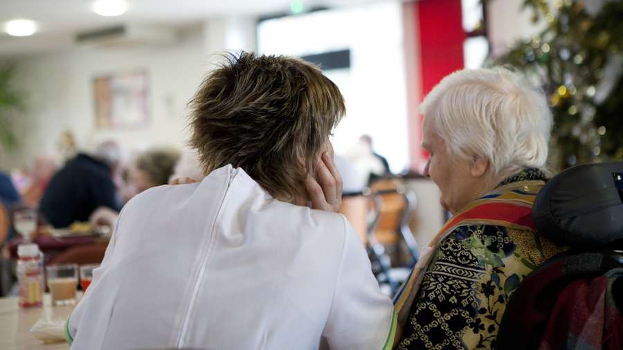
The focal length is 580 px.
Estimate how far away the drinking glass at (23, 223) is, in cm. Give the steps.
Opposite edges: (25, 207), (25, 243)
Real size ≈ 15.7 cm
Size in the image = 243 - 207 = 36 px
Depth = focal length * real size / size in the image = 580 * 15.7 / 36 = 252.9 cm
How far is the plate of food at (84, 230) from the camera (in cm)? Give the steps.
Opposite edges: (50, 230), (111, 229)
Real size ≈ 37.1 cm
Size in the image = sqrt((111 - 50)^2 + (230 - 229)^2) = 61 px
Depth = focal length * real size / size in the image = 580 * 37.1 / 61 = 352.8 cm
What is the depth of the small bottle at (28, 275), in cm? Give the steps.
Opposite edges: (29, 243), (31, 308)
Real size ≈ 17.8 cm
Size in the image = sqrt((31 - 29)^2 + (308 - 243)^2) = 65 px
Depth = focal length * real size / size in the image = 580 * 17.8 / 65 = 158.8 cm
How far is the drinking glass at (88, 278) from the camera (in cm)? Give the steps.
Opposite edges: (98, 263), (83, 292)
Real size ≈ 9.0 cm
Size in the image = sqrt((98 - 83)^2 + (292 - 263)^2) = 33 px
Depth = focal length * real size / size in the image = 580 * 9.0 / 33 = 158.2 cm
